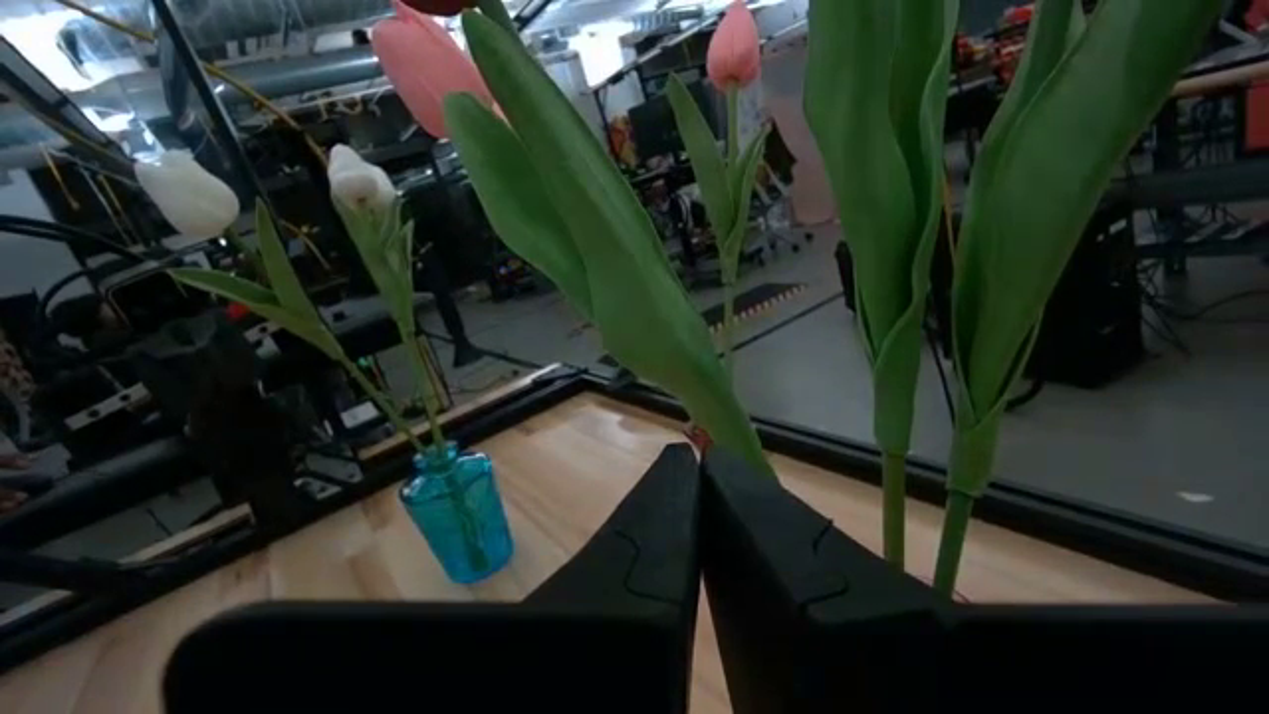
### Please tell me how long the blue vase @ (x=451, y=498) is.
~0.104 m

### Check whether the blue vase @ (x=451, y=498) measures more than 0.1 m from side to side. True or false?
false

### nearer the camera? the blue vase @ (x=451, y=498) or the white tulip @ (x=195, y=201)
the white tulip

